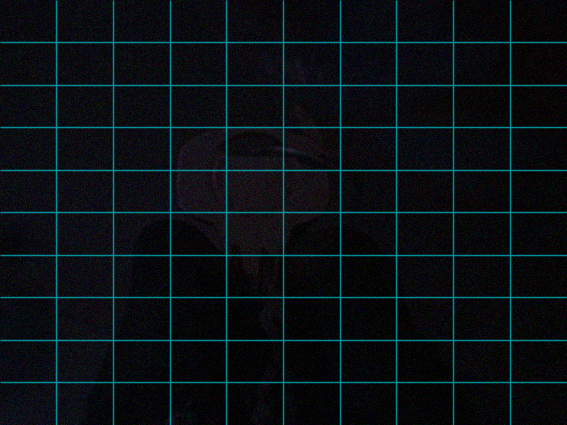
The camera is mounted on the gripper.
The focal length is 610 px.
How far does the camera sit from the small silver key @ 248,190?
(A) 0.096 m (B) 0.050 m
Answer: A
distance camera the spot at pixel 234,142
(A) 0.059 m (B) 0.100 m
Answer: B
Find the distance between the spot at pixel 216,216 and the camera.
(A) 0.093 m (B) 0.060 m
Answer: A
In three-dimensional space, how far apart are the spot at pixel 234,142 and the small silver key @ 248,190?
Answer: 0.009 m
